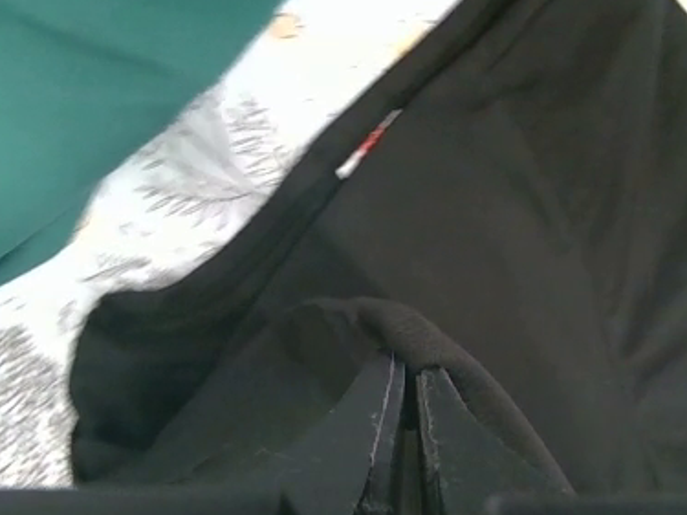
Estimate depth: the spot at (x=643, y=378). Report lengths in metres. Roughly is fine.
0.26 metres.

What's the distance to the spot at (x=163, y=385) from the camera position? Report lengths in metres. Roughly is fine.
0.26 metres.

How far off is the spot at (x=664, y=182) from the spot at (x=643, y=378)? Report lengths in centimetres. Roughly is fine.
7 centimetres.

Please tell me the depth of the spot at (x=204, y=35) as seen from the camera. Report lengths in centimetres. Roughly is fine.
22 centimetres.

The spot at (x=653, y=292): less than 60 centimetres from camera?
Yes.

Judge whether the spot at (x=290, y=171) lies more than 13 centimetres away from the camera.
Yes.

